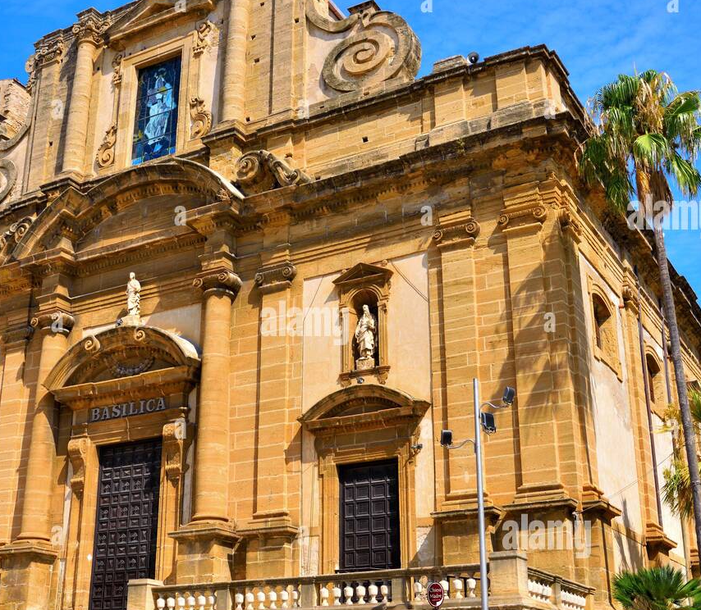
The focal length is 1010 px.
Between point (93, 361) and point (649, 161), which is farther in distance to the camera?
point (93, 361)

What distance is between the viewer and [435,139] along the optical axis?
2258cm

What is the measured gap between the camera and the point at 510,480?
1916cm

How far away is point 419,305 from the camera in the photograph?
21.6 metres

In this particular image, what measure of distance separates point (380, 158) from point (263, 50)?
18.5 feet

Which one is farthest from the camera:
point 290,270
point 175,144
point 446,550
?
point 175,144

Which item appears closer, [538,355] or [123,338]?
[538,355]

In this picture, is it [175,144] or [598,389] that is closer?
[598,389]

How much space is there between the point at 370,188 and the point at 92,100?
11.0m

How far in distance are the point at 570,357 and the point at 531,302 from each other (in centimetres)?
143

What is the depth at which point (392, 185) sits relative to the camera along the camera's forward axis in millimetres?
22689

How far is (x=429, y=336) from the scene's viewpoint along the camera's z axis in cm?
2119

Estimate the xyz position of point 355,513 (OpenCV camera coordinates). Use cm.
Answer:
(10, 431, 2064)

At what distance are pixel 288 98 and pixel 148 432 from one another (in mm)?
9024

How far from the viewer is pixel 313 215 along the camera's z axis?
2358 cm

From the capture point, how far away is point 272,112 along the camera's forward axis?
25.8 metres

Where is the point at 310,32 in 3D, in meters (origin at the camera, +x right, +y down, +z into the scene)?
(-1.03, -7.00, 26.31)

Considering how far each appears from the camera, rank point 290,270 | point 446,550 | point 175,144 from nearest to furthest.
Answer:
point 446,550 → point 290,270 → point 175,144

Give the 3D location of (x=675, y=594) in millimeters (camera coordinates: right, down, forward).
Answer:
(5085, 4537, 15768)

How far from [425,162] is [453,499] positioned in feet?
24.5

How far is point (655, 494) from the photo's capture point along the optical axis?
23.8 meters

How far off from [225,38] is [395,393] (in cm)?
1210

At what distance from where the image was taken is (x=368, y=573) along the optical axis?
54.1 feet
